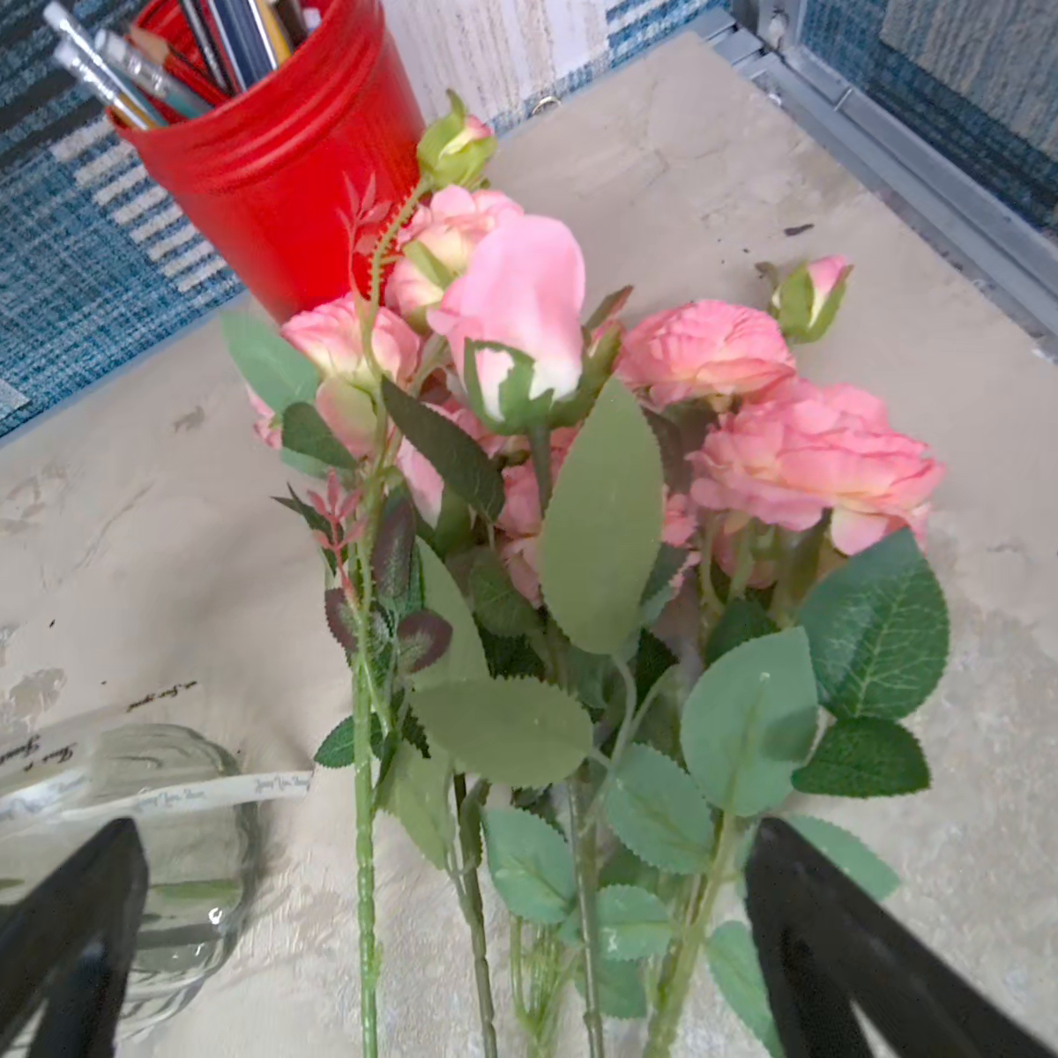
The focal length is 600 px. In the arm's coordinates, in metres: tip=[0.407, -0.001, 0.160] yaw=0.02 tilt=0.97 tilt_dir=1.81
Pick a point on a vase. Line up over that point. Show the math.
Vase: pixel (142, 900)
Going straight down, the gripper lands at: (569, 858)
Offset right in the image ≈ -0.053 m
Offset up in the image ≈ -0.006 m
Image right, in the arm's axes = (cos(yaw), sin(yaw)) = (cos(0.02), sin(0.02)) = (1.000, 0.020)
Image up, in the arm's axes = (-sin(yaw), cos(yaw)) = (-0.020, 1.000)
Move = offset right × image right + offset up × image up = -0.053 × (1.000, 0.020) + (-0.006) × (-0.020, 1.000) = (-0.053, -0.007) m
Goal = tip + move = (0.407, -0.001) + (-0.053, -0.007) = (0.354, -0.008) m
Distance to move = √((-0.053)² + (-0.007)²) = 0.053 m
Lined up before moving (within 0.02 m)? 0.053 ≥ 0.02, so no
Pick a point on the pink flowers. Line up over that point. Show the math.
Pink flowers: pixel (544, 310)
Going straight down, the gripper lands at: (569, 858)
Offset right in the image ≈ 0.013 m (measured parallel to the ground, though from here the point appears left of the landing spot)
Offset up in the image ≈ 0.140 m
Image right, in the arm's axes = (cos(yaw), sin(yaw)) = (cos(0.02), sin(0.02)) = (1.000, 0.020)
Image up, in the arm's axes = (-sin(yaw), cos(yaw)) = (-0.020, 1.000)
Move = offset right × image right + offset up × image up = 0.013 × (1.000, 0.020) + 0.140 × (-0.020, 1.000) = (0.010, 0.140) m
Goal = tip + move = (0.407, -0.001) + (0.010, 0.140) = (0.417, 0.139) m
Distance to move = √(0.010² + 0.140²) = 0.140 m
Lined up before moving (within 0.02 m)? 0.140 ≥ 0.02, so no
